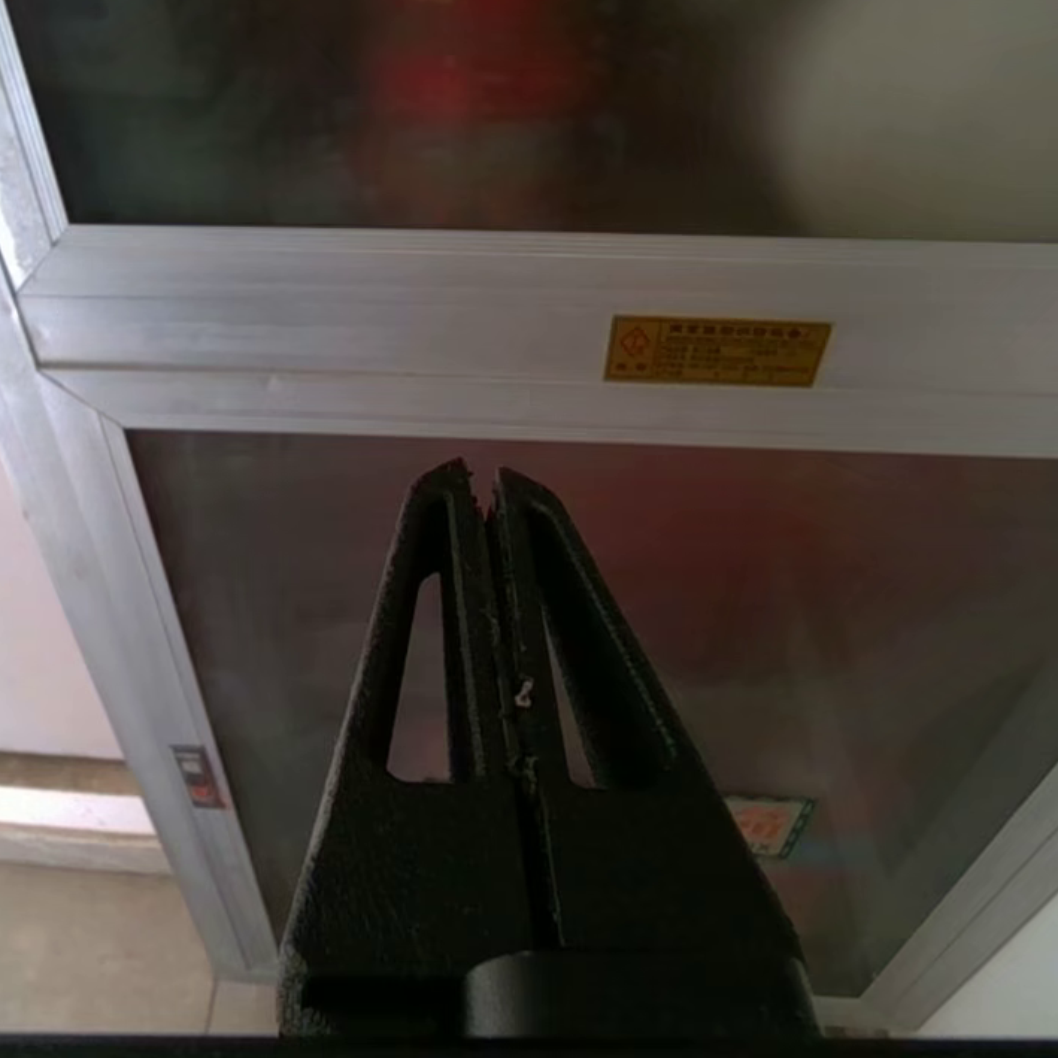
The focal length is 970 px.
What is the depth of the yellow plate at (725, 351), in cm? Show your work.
Actual size ≈ 8.8 cm
Edge pixels: (606, 348), (825, 355)
Size in pixels = sqrt((825 - 606)^2 + (355 - 348)^2) = 219 px
Distance = focal length * actual size / size in pixels = 970 * 8.8 / 219 = 39.0 cm
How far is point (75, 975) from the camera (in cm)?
114.4
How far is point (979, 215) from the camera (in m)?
0.352
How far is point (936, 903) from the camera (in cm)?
72.6
